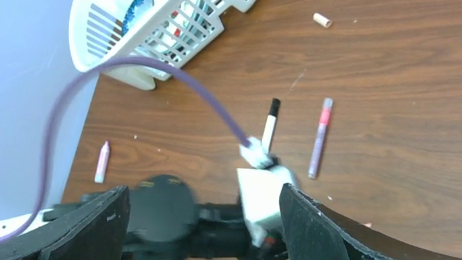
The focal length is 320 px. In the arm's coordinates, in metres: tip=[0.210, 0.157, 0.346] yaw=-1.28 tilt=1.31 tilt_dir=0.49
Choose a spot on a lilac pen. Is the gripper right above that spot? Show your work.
Lilac pen: at (328, 102)
Going straight down, the gripper lands at: (362, 245)
Offset right in the image ≈ -0.013 m
Offset up in the image ≈ 0.199 m
Image right, in the arm's axes = (cos(yaw), sin(yaw)) = (cos(-1.28), sin(-1.28)) = (0.287, -0.958)
Image up, in the arm's axes = (-sin(yaw), cos(yaw)) = (0.958, 0.287)
Move = offset right × image right + offset up × image up = -0.013 × (0.287, -0.958) + 0.199 × (0.958, 0.287) = (0.187, 0.070) m
New position = tip + move = (0.210, 0.157) + (0.187, 0.070) = (0.397, 0.227) m
Length of the move = √(0.187² + 0.070²) = 0.200 m
Lined up (within 0.02 m)? 0.200 ≥ 0.02, so no
